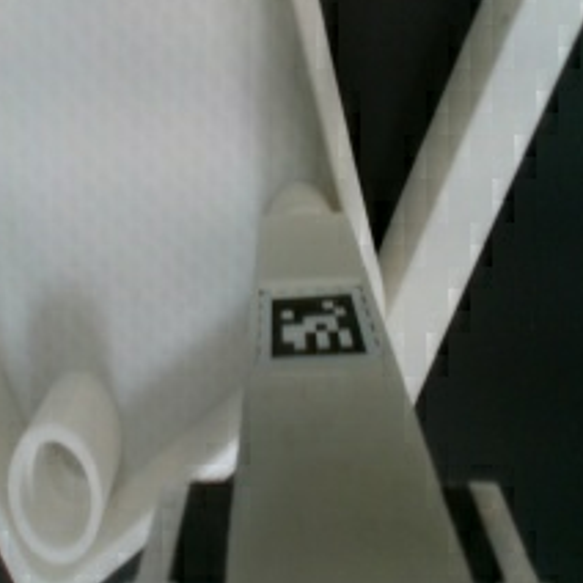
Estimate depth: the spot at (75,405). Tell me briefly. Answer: The camera is 172 mm from the spot at (75,405).
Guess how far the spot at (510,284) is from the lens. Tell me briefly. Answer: Estimated at 190 mm.
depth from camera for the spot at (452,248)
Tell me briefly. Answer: Roughly 155 mm.
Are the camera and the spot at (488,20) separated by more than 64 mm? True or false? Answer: True
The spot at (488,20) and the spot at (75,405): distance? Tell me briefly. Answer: 176 mm
